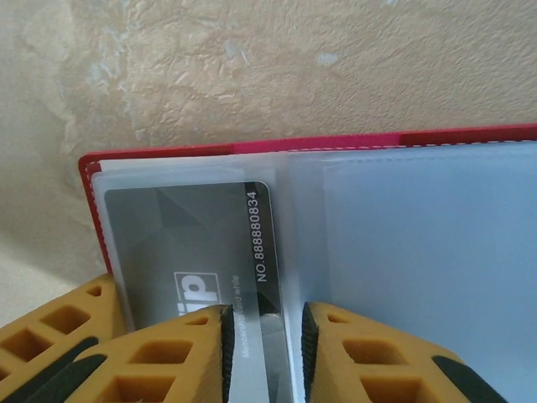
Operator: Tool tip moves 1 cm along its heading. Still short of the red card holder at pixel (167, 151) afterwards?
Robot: Yes
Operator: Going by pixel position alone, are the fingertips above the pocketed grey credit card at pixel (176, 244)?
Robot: No.
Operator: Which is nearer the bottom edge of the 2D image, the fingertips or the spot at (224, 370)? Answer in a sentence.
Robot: The spot at (224, 370) is nearer the bottom of the 2D image than the fingertips.
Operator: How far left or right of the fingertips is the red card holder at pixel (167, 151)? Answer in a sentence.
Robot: To line the gripper up with the red card holder at pixel (167, 151), it needs to move 3.2 cm left.
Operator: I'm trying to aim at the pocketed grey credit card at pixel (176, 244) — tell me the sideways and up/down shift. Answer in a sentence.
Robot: For a straight-on approach to the pocketed grey credit card at pixel (176, 244), shift the end effector 2.8 cm left and 1.5 cm up.
